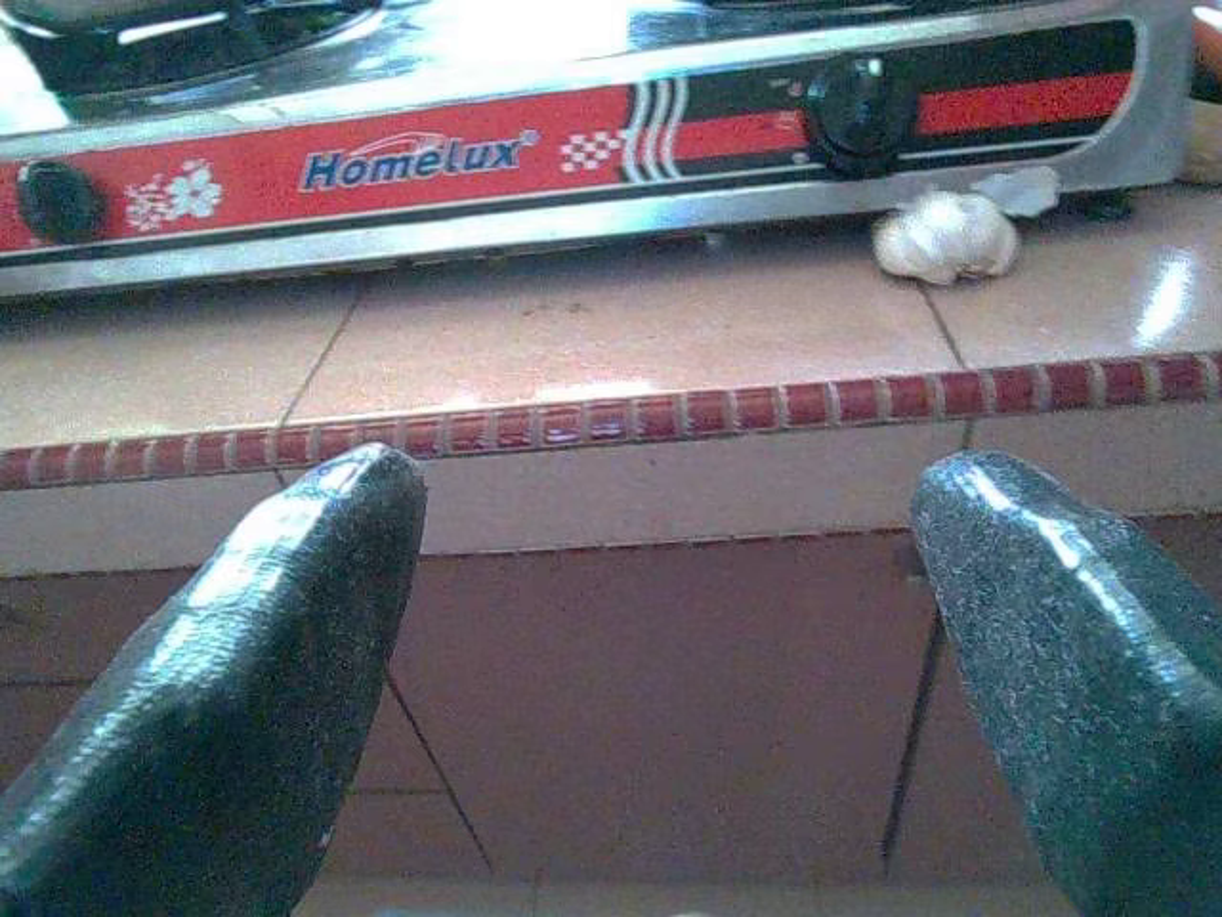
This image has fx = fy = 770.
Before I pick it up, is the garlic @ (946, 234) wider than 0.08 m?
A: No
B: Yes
A
